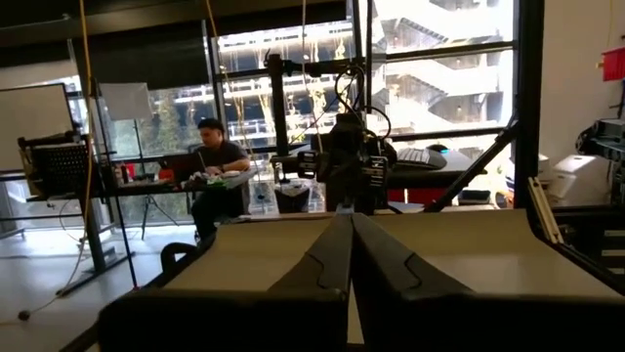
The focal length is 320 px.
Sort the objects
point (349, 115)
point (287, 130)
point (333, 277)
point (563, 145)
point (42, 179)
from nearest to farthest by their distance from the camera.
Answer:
1. point (333, 277)
2. point (349, 115)
3. point (287, 130)
4. point (42, 179)
5. point (563, 145)

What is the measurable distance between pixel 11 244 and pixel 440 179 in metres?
4.374

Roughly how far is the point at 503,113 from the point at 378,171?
320.9cm

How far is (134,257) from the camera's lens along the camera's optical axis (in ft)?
9.514

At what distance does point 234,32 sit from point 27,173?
217.6 cm

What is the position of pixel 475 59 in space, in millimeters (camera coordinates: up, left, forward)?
(1193, -1593, 3126)

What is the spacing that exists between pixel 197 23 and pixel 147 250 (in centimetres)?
231.8

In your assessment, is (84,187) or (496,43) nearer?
(84,187)

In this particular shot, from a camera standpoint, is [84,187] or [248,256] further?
[84,187]

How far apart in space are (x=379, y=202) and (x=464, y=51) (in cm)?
299.4

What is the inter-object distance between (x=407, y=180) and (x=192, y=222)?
3.030 metres

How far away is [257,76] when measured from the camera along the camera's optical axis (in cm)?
331.7

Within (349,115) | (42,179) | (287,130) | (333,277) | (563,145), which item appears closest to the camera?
(333,277)

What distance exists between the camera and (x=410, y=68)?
127.04 inches

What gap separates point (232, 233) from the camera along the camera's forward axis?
29.78 inches

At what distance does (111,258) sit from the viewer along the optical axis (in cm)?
278.2

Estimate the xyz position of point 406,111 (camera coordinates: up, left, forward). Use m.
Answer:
(0.702, -0.959, 3.309)

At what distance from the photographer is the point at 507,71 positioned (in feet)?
10.197

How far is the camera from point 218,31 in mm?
3258

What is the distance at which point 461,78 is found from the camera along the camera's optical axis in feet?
10.433

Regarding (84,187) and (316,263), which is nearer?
(316,263)

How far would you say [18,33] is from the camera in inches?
126.19

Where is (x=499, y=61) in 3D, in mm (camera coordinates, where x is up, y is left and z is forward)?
(1166, -1824, 3100)
